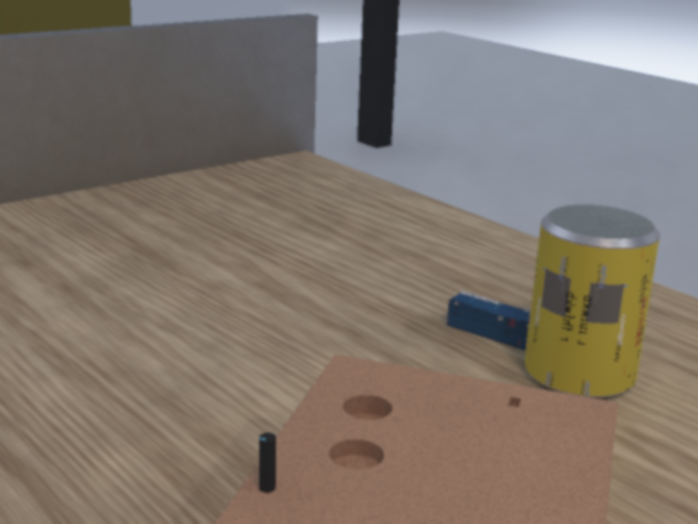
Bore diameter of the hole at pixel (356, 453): 1.0 inches
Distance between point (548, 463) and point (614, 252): 7.1 inches
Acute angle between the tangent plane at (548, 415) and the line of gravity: 90 deg
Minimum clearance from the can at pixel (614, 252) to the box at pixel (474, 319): 0.2 inches
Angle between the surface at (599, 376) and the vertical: 0 deg
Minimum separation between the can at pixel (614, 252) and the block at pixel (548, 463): 3.9 inches
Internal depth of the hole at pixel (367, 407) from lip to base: 0.4 inches
